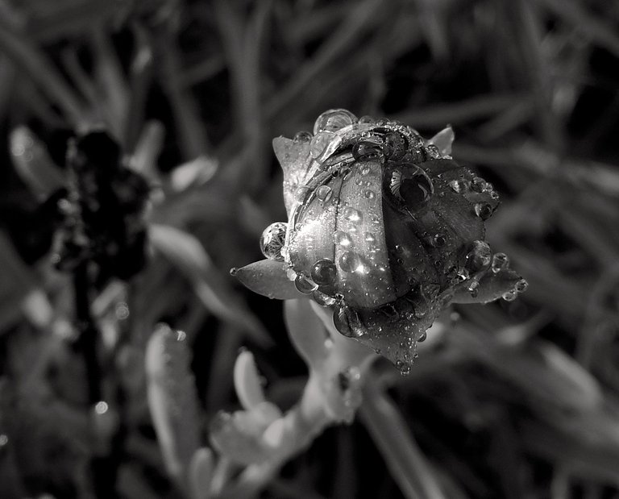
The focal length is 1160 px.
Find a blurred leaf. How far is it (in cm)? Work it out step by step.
Pixel: (172, 400)
Opposite edges: (163, 324), (184, 488)
Size in pixels = √((184 − 163)² + (488 − 324)²) = 165 px
Physical size ≈ 1.3 cm
Distance = focal length × physical size / size in pixels = 1160 × 1.3 / 165 = 9.1 cm
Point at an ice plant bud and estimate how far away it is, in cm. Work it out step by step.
Pixel: (383, 230)
Opposite edges: (298, 134), (448, 303)
Size in pixels = √((448 − 298)² + (303 − 134)²) = 226 px
Physical size ≈ 1.2 cm
Distance = focal length × physical size / size in pixels = 1160 × 1.2 / 226 = 6.2 cm
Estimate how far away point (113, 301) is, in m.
0.113
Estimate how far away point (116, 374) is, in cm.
10.5
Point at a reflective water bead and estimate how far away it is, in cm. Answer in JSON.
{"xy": [334, 120], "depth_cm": 6.9}
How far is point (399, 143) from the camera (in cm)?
6.5
